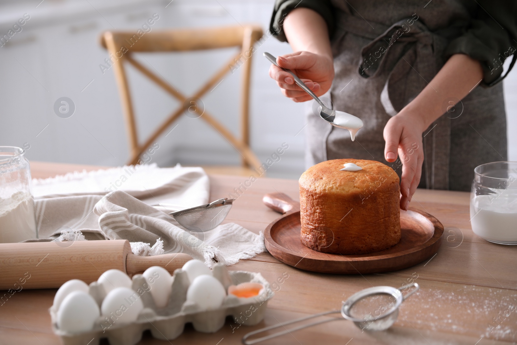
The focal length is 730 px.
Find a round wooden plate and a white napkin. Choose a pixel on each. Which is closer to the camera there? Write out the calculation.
Round wooden plate: at (362, 264), depth ≈ 94.9 cm
White napkin: at (137, 213), depth ≈ 109.3 cm
Compare the depths: 94.9 < 109.3
Closer to the camera: round wooden plate
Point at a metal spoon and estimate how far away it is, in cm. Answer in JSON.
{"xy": [322, 108], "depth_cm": 111.0}
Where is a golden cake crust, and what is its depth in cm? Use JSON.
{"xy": [349, 207], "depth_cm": 99.7}
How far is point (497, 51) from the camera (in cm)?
119.9
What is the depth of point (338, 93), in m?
1.393
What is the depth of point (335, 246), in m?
1.001
